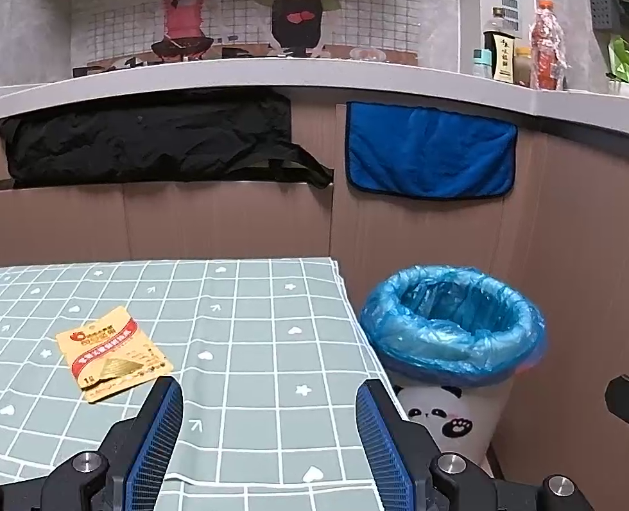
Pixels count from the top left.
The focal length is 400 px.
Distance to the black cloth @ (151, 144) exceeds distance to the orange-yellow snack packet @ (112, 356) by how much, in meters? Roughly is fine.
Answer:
approximately 0.33 m
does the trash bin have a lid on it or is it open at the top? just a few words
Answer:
open at the top
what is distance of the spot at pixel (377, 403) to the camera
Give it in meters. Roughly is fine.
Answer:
approximately 0.10 m
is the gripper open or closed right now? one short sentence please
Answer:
the gripper is open, with a wide gap between its two fingers.
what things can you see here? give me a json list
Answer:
["gripper fingers", "checked tablecloth", "yellow and red packet", "trash bin with blue liner", "blue cloth", "black cloth", "bottles", "counter"]
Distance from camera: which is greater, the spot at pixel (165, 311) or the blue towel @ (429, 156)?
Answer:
the blue towel @ (429, 156)
